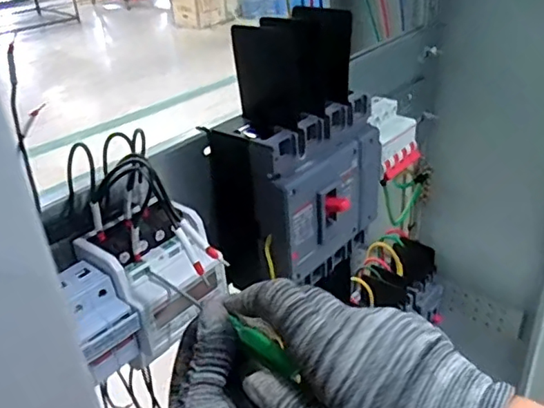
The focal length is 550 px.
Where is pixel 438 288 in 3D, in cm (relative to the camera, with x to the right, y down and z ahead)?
(24.7, 12.5, 81.4)

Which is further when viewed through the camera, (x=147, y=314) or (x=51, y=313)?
(x=147, y=314)

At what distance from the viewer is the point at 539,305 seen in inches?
32.64

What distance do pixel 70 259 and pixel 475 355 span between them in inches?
27.93

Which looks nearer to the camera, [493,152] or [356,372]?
[356,372]

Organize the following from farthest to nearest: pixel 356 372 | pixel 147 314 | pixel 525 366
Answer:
pixel 525 366, pixel 147 314, pixel 356 372

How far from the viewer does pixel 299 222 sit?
44.7 centimetres

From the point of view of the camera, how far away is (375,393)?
24.6 cm

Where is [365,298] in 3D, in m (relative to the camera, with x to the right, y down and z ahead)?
(0.128, 0.130, 0.751)

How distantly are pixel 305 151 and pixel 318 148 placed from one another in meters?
0.016

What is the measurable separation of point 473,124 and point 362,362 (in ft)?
1.953

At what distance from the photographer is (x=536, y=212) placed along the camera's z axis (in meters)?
0.780

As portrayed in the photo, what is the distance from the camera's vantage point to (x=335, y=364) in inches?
9.98

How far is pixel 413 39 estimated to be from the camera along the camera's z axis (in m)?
0.705

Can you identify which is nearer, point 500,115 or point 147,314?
point 147,314

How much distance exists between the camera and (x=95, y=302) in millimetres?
348

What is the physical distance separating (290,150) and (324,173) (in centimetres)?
4.3

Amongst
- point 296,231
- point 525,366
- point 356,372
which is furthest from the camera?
point 525,366

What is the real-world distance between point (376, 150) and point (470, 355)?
0.508 m

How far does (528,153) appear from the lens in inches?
29.23

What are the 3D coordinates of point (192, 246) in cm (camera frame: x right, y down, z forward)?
(-4.5, 2.4, 31.1)

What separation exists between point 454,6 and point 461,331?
49.7cm

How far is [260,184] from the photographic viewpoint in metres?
0.433
